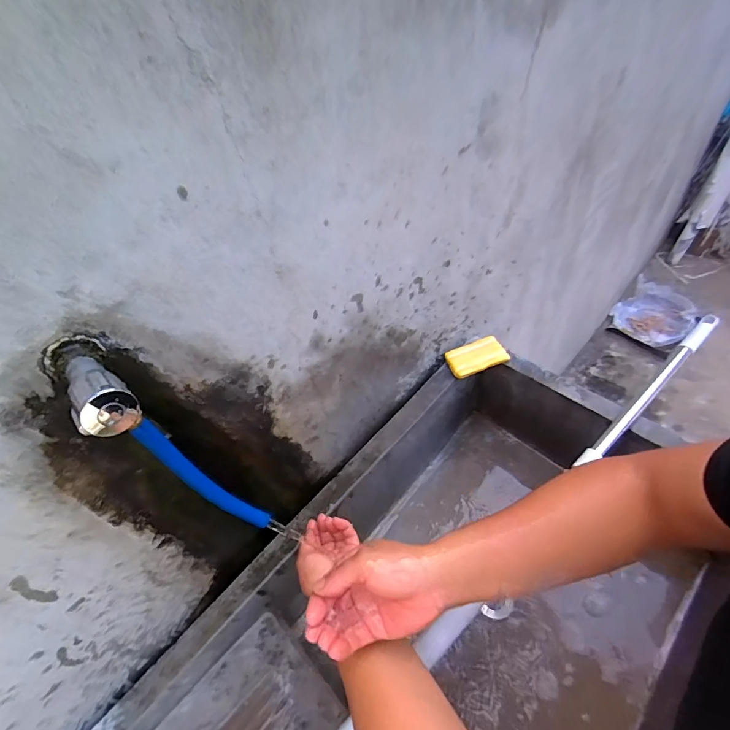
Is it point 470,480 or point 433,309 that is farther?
point 470,480

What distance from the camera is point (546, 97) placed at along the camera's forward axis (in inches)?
23.12

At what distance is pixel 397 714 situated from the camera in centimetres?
31.6

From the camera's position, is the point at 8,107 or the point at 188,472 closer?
the point at 8,107

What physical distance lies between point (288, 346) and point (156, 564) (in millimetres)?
287

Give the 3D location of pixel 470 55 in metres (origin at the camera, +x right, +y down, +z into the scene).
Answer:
(0.119, -0.351, 0.453)

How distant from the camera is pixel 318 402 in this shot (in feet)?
1.749

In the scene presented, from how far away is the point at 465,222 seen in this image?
23.24 inches

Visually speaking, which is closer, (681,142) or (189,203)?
(189,203)

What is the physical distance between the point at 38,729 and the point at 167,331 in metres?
0.468

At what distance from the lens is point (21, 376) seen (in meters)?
0.274

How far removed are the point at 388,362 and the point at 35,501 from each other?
439 mm

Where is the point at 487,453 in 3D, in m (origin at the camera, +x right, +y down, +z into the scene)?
(0.249, 0.179, 0.808)

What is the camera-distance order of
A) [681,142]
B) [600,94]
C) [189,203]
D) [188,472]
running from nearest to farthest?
[189,203]
[188,472]
[600,94]
[681,142]

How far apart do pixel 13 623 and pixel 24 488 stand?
0.481 ft

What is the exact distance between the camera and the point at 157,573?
0.458 m

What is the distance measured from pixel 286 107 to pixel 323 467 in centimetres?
47.4

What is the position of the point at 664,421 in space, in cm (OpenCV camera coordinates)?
(101.0, 18.9, 134.7)

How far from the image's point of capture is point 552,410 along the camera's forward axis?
26.92 inches

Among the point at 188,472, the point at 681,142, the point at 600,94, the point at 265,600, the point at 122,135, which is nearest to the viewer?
the point at 122,135

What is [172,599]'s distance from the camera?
0.498 meters

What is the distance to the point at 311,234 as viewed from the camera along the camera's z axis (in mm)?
400

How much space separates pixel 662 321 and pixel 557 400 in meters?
1.189
